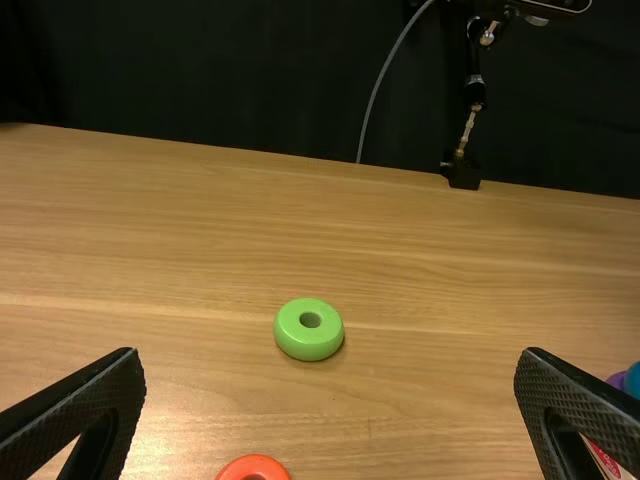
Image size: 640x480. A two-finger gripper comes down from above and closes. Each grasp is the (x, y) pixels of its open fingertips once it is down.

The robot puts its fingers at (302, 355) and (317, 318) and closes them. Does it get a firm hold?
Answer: No

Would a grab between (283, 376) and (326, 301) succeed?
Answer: Yes

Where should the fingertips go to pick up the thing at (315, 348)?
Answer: [[259, 326], [355, 343]]

